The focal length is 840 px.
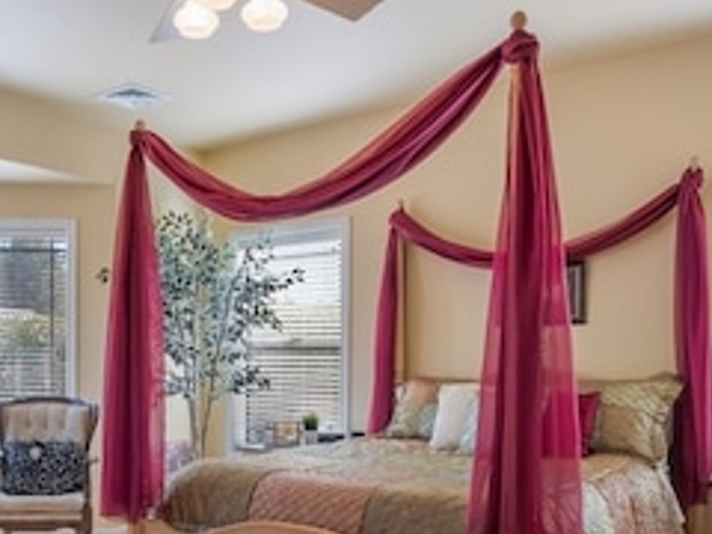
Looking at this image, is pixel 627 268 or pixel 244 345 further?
pixel 244 345

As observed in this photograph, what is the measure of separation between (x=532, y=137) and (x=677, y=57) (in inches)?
96.6

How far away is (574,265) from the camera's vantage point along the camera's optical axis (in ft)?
16.4

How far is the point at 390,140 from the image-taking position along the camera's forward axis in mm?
2980

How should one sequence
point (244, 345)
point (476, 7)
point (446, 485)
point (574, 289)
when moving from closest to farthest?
point (446, 485)
point (476, 7)
point (574, 289)
point (244, 345)

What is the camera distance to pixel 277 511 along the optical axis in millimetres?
3129

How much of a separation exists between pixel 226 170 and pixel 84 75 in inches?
68.5

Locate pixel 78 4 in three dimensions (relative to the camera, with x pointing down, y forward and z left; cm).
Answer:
(-120, 392, 130)

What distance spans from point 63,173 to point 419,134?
3.38 m

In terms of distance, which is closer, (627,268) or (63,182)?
(627,268)

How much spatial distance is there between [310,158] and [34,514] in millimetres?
3084

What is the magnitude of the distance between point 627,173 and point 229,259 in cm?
250

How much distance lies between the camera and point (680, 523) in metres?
4.17

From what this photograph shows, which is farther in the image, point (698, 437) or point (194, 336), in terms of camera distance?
point (194, 336)

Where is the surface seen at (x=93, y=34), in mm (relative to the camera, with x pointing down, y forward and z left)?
(-1161, 4278, 1346)

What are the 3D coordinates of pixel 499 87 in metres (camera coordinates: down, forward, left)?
(-0.99, 5.29, -0.76)

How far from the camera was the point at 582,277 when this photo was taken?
5.00m

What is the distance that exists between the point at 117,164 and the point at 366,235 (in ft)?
5.96

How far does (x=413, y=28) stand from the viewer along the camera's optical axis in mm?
4430

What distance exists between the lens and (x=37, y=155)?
5.32 meters

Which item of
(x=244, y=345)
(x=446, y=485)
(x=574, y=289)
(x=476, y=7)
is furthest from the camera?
(x=244, y=345)

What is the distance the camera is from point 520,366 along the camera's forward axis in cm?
264

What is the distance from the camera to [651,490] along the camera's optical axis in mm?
3907
